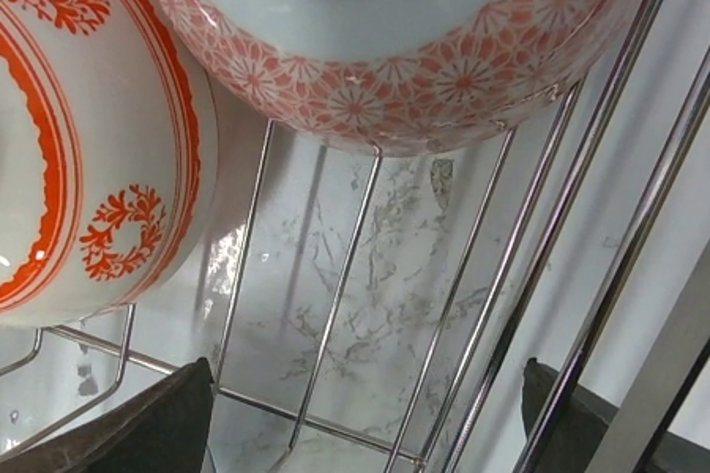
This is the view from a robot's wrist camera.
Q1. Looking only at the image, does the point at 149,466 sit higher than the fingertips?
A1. No.

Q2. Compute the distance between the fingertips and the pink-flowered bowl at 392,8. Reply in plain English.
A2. Distance is 84 millimetres.

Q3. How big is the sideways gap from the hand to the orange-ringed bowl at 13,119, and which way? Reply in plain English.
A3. Around 70 millimetres left.

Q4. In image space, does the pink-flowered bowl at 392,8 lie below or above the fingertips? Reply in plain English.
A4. The pink-flowered bowl at 392,8 appears above the fingertips in the photo.

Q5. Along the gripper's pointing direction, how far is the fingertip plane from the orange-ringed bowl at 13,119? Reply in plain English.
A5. Approximately 25 millimetres.

